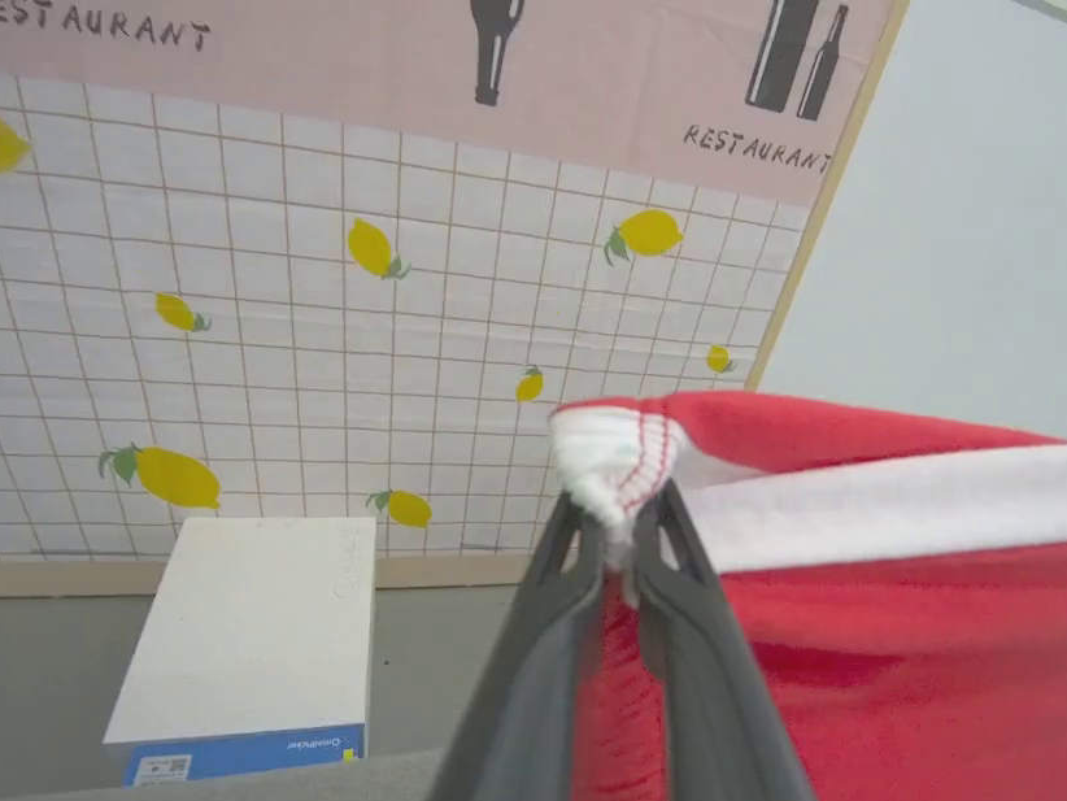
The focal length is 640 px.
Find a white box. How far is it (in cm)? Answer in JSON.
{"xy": [255, 625], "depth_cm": 65.3}
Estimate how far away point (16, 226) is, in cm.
52.1
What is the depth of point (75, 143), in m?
0.50
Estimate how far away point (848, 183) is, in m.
0.88
